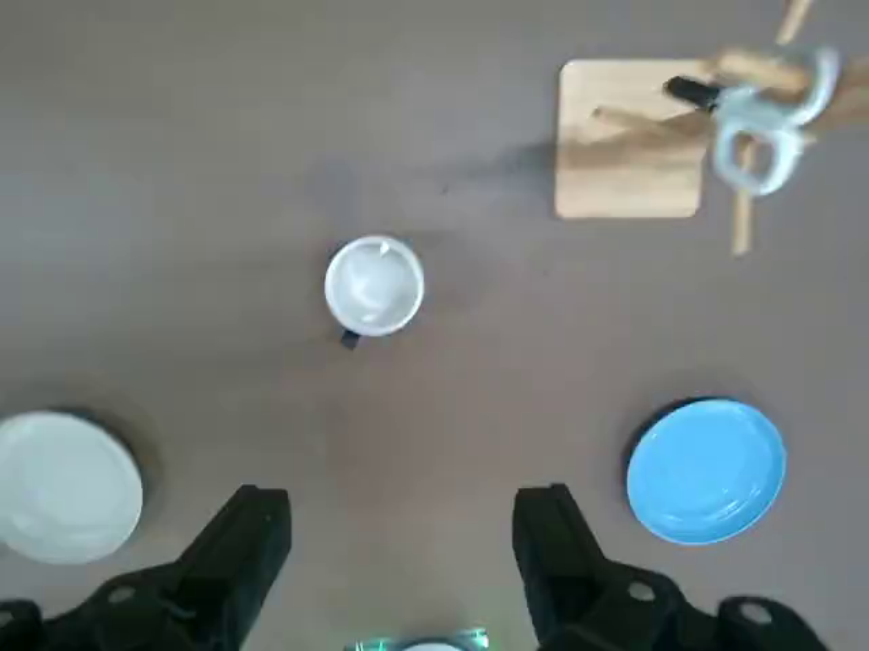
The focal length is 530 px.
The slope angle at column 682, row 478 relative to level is 0 deg.
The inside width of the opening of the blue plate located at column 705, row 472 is 183 mm.
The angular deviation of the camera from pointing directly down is 14 deg.
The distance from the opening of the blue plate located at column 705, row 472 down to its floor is 18 mm.
